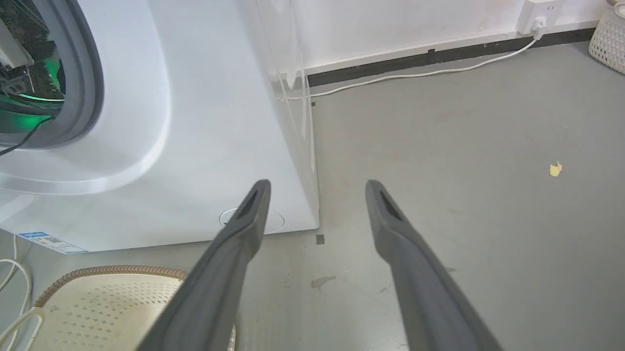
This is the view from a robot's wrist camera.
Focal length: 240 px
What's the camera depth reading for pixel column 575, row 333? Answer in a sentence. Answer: It's about 34.6 cm away.
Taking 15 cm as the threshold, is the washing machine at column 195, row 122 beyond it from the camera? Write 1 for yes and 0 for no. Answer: 1
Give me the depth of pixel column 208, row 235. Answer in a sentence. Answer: It's about 47.3 cm away.
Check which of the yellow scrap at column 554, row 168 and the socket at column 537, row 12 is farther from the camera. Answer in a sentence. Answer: The socket is farther.
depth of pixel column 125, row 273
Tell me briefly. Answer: 35.7 cm, roughly.
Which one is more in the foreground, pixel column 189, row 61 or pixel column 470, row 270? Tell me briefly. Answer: pixel column 189, row 61
